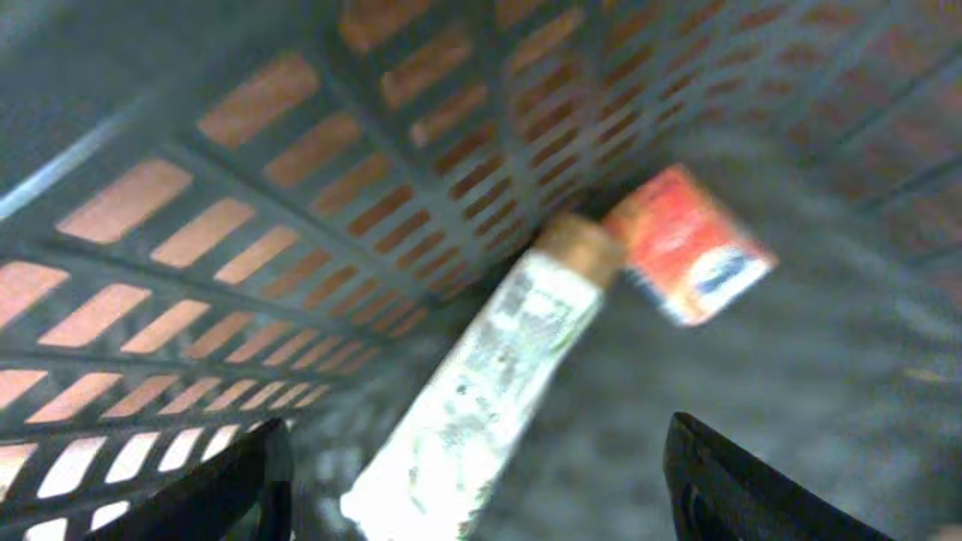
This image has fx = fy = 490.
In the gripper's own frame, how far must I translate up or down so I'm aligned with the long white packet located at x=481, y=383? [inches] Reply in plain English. Move the gripper 3.7 in down.
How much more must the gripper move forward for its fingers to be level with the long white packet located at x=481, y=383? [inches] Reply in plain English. Looks like 5.3 in.
